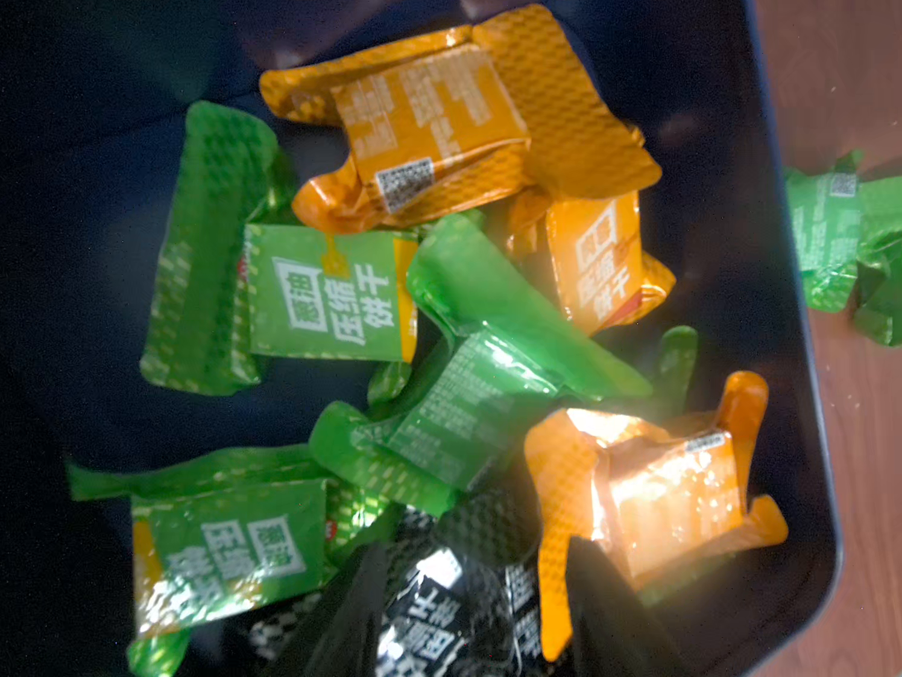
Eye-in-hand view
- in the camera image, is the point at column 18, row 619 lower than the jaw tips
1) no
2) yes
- 2
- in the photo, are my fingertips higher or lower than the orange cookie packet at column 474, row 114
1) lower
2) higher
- 1
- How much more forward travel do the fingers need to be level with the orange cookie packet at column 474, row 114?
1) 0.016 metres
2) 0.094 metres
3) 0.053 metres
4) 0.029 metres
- 3
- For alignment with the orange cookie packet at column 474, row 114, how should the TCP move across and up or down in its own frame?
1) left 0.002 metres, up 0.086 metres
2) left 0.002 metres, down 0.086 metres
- 1
